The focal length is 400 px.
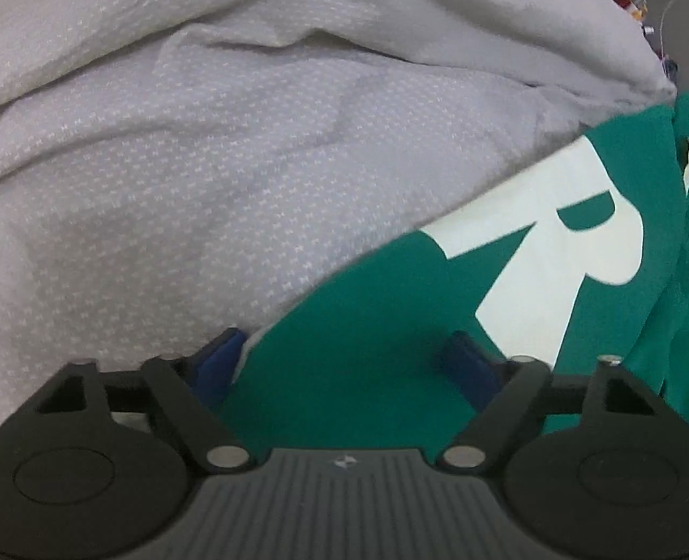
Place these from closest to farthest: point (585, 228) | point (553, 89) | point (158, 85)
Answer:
point (158, 85)
point (585, 228)
point (553, 89)

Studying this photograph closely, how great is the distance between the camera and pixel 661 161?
0.30 metres

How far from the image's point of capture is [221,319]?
0.16 metres

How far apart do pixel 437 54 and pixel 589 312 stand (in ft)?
0.69

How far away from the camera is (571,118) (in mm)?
332

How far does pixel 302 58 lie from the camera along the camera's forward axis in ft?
0.71

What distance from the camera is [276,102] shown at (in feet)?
0.66

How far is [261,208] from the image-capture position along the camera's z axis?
0.583 ft

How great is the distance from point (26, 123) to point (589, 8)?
20.22 inches

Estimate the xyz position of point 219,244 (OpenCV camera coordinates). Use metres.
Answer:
(-0.053, -0.014, 0.167)

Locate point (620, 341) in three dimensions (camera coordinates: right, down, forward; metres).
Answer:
(0.169, 0.042, 0.206)

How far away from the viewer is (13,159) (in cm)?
13.7

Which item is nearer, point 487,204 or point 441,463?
point 441,463

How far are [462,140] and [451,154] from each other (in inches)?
0.70

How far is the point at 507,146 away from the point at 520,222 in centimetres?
10.0

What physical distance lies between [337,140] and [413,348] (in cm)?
11.9

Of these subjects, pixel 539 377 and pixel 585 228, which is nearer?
pixel 539 377

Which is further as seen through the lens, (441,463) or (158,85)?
(158,85)

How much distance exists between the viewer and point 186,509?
5.0 centimetres

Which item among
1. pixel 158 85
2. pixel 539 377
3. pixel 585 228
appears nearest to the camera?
pixel 539 377

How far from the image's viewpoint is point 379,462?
0.06 meters

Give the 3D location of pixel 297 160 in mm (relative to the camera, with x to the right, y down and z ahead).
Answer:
(-24, -60, 195)

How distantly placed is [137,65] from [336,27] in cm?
11.8
